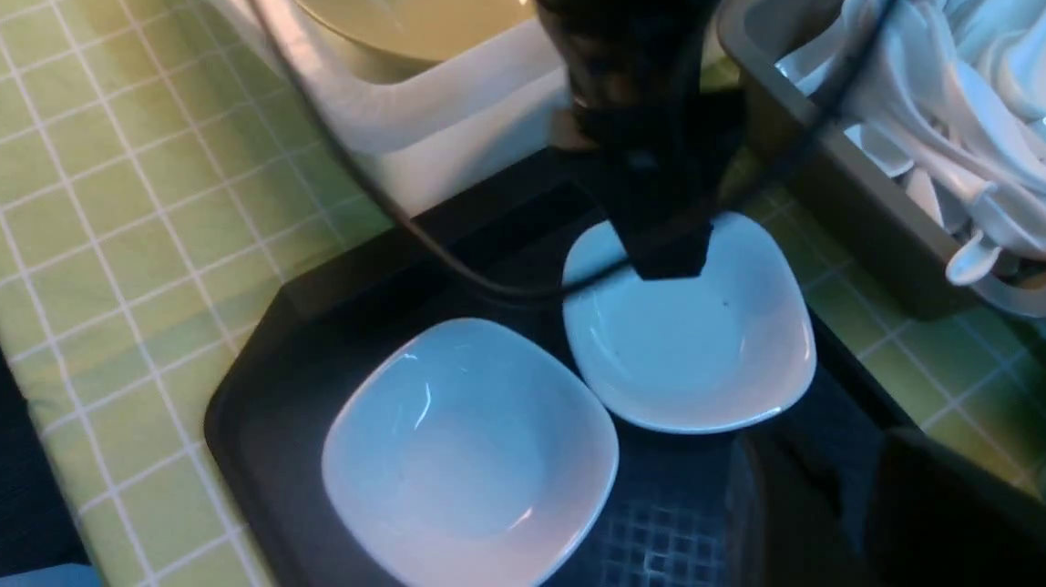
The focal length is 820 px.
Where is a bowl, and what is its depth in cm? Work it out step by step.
Position in the image: (469, 456)
Edge pixels: (374, 372), (568, 555)
Apparent size = sqrt((568 - 374)**2 + (555 - 372)**2) = 267 px
Real size ~ 12.8 cm
Depth = focal length * real size / apparent size = 820 * 12.8 / 267 = 39.3 cm
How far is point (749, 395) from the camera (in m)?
0.428
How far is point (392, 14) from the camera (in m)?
0.538
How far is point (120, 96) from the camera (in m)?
0.517
